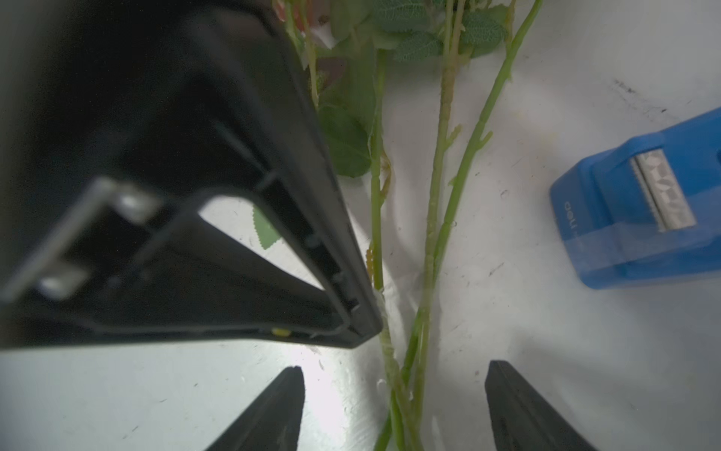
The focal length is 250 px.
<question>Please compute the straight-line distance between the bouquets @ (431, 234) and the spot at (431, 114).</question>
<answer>around 6.9 centimetres</answer>
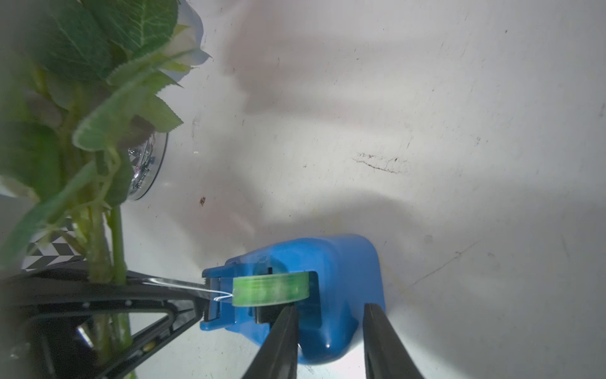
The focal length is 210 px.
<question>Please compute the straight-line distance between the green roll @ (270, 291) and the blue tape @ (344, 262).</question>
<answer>around 3.5 centimetres</answer>
